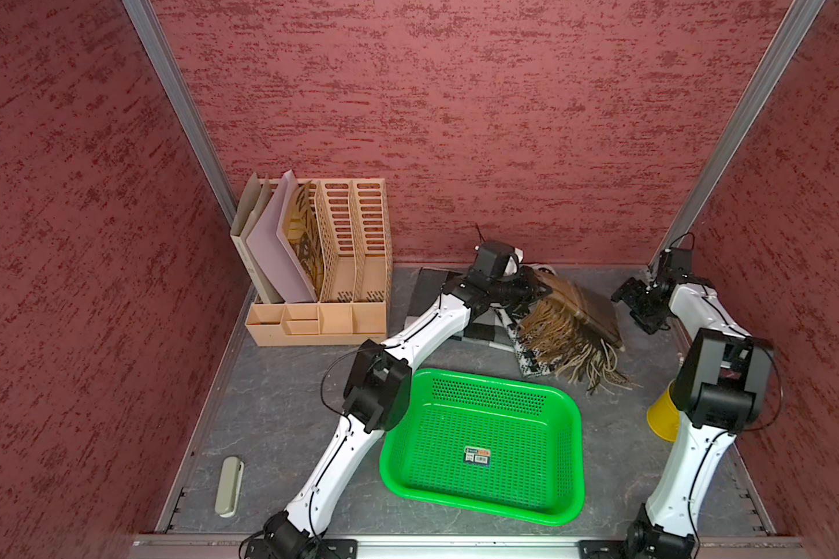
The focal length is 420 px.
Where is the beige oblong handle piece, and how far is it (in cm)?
(229, 481), 81.1 cm
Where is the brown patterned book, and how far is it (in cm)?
(308, 229), 106.2 cm
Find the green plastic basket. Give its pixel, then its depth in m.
(507, 449), 0.886 m
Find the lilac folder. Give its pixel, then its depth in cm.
(268, 252), 92.2 cm
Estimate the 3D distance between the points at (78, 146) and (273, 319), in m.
0.487
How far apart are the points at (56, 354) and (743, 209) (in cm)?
131.0
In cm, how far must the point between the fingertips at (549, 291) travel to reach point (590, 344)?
15.8
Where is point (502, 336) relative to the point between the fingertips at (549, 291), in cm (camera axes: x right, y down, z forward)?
-9.0, 11.1, 10.9
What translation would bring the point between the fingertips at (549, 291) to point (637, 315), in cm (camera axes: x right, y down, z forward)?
19.9, 5.5, 0.4
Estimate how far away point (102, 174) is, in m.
0.694
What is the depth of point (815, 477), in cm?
75.4
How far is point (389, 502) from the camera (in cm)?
82.3
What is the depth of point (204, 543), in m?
0.784
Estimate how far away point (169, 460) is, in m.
0.875
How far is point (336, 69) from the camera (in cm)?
84.5
